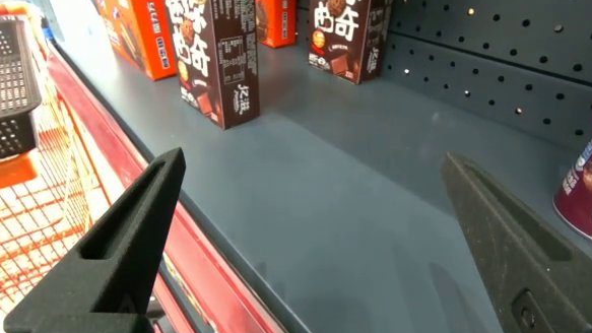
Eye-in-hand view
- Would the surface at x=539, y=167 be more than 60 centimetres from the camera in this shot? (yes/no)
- No
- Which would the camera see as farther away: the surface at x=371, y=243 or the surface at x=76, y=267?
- The surface at x=371, y=243
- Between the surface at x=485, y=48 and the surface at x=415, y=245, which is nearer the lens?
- The surface at x=415, y=245
